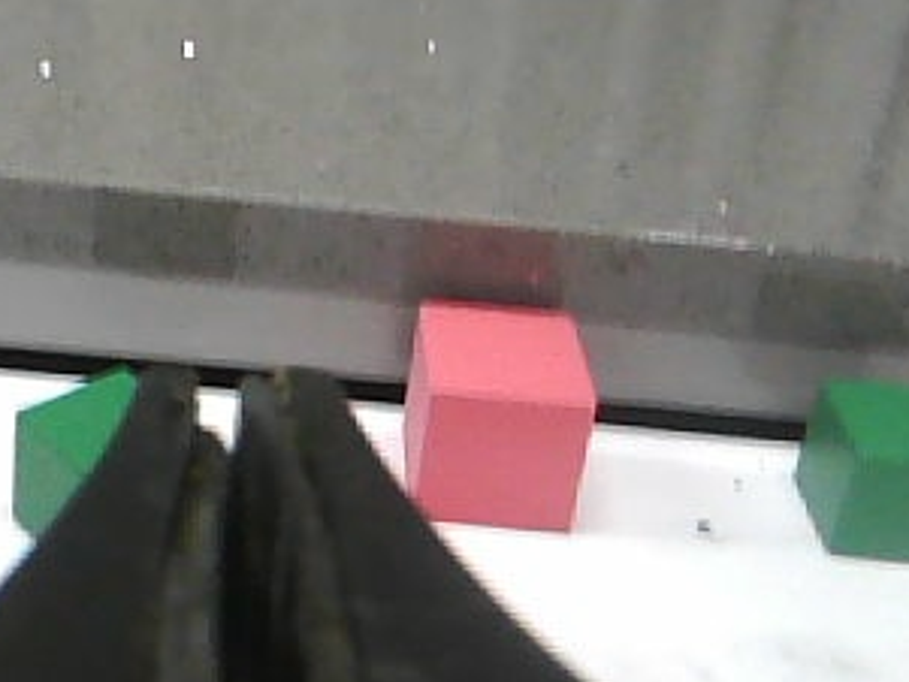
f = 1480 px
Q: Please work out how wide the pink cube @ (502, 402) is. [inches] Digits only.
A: 2.6
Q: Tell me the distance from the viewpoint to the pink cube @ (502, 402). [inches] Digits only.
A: 20.6
